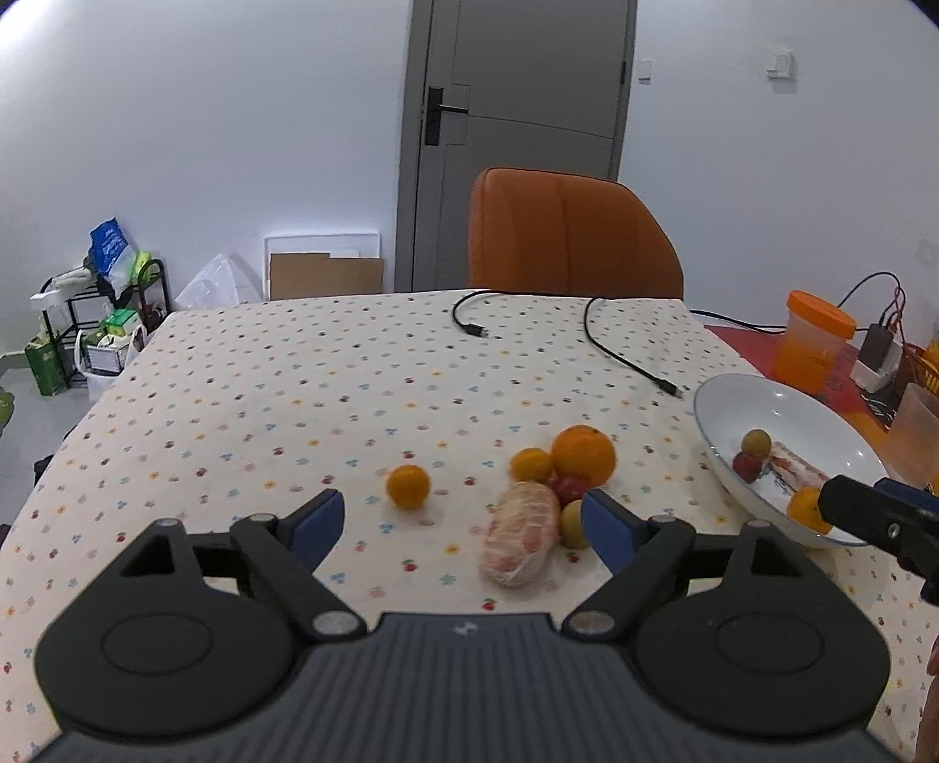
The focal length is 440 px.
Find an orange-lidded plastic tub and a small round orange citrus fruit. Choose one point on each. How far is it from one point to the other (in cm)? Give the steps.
Orange-lidded plastic tub: pixel (820, 329), depth ~ 37.7 cm
Small round orange citrus fruit: pixel (581, 451), depth ~ 25.9 cm
Gap in the image plane ~ 35.6 cm
Depth gap = 37.7 - 25.9 = 11.8 cm
Total distance = sqrt(gap in the image plane**2 + depth gap**2) = sqrt(35.6**2 + 11.8**2) = 37.5 cm
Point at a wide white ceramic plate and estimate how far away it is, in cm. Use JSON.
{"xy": [732, 404], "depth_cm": 33.0}
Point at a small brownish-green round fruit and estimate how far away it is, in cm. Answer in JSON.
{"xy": [757, 444], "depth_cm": 28.4}
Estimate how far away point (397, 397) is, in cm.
34.0
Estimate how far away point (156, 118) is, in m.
1.12
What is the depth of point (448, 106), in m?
1.36
